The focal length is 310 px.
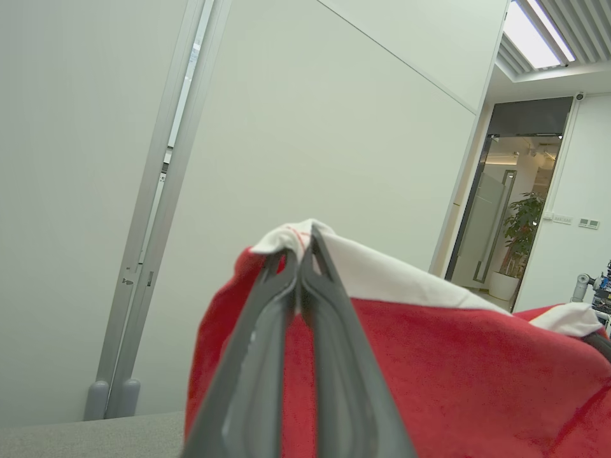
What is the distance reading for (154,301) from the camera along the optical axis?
2.255ft

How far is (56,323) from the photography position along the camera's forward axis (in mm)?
593

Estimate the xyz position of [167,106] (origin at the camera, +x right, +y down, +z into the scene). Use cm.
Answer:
(-28.5, -25.3, 61.3)

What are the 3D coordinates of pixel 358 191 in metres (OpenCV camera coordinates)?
(0.160, -0.114, 0.950)

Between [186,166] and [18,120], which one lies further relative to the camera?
[186,166]

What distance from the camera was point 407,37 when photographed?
0.945 m

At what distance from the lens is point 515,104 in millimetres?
3751

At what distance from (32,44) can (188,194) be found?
374 mm

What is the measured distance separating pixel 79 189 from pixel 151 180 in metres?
0.133

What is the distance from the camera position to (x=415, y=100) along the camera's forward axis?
101.2 cm

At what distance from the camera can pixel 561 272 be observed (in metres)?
3.331

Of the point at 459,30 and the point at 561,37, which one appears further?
the point at 561,37

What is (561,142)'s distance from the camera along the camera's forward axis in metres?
3.436

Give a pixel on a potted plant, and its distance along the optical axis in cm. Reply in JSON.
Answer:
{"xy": [520, 223], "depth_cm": 376.9}

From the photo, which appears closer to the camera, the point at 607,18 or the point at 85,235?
the point at 85,235

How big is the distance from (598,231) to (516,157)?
1.221 meters

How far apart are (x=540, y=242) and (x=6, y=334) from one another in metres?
4.265

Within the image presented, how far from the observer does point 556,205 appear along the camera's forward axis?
3.422m
